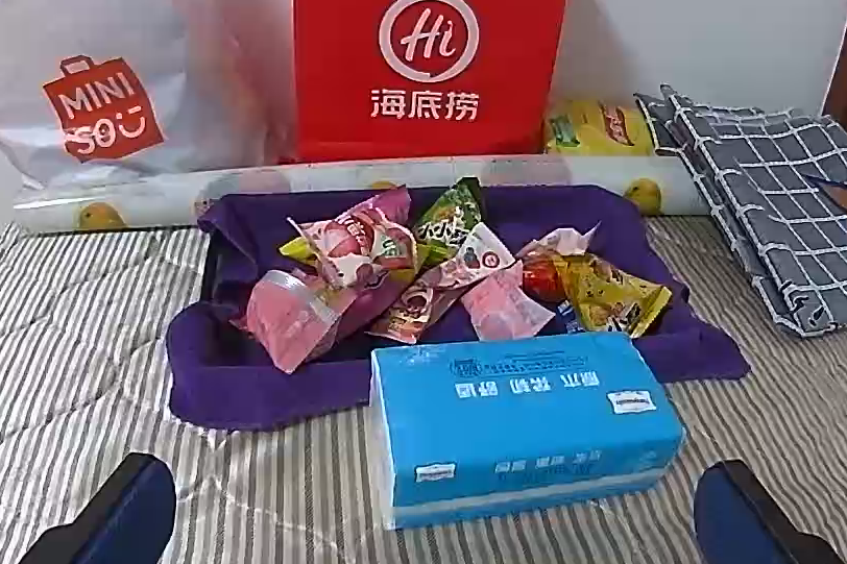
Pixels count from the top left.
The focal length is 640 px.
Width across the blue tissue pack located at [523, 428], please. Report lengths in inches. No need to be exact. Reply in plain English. The true width of the blue tissue pack located at [523, 428] is 4 in.
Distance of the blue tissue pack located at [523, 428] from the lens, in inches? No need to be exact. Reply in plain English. The range from the camera to the blue tissue pack located at [523, 428] is 12 in.
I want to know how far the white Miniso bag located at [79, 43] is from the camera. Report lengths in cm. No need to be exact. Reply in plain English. From the lens, the white Miniso bag located at [79, 43] is about 42 cm away.
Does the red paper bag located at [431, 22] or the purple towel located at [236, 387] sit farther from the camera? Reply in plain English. When the red paper bag located at [431, 22] and the purple towel located at [236, 387] are compared by camera distance, the farther is the red paper bag.
